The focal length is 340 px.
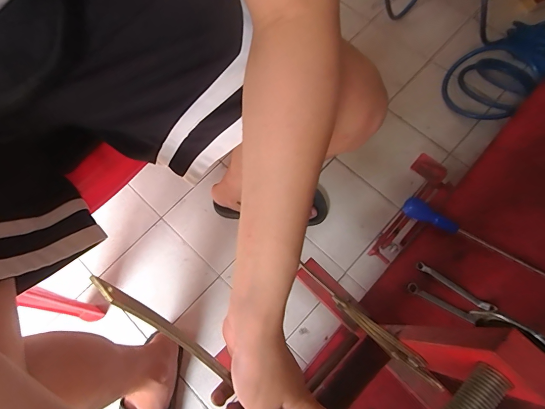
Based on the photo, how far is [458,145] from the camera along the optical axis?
829 mm

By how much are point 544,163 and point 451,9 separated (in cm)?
52.6

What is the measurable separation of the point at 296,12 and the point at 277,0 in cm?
1.5

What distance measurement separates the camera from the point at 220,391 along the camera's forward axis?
296 mm

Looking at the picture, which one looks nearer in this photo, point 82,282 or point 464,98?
point 82,282

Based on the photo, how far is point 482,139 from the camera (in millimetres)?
830

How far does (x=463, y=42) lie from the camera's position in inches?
35.41

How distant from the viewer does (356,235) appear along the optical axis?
2.488 ft

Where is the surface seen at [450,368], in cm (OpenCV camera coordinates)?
(14.2, 13.1, 27.2)

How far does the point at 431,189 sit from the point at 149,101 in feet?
1.876

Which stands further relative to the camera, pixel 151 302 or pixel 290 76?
pixel 151 302

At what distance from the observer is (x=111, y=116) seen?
36.8cm

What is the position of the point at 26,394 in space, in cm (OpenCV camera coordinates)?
(-16.5, 12.7, 22.0)

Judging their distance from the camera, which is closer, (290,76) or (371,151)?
(290,76)

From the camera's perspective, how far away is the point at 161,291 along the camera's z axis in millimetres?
743

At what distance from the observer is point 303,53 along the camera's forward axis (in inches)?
9.63

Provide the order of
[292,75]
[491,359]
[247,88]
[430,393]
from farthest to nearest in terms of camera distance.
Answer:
[430,393] → [247,88] → [292,75] → [491,359]

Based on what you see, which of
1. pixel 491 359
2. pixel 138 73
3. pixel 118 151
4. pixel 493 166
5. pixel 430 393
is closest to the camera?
pixel 491 359

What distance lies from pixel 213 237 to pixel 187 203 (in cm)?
10.6

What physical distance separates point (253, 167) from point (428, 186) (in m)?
0.544

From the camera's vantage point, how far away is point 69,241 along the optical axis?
0.359 metres

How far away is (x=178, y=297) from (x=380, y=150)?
0.591 m

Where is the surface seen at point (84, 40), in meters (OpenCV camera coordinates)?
(-0.191, -0.166, 0.340)
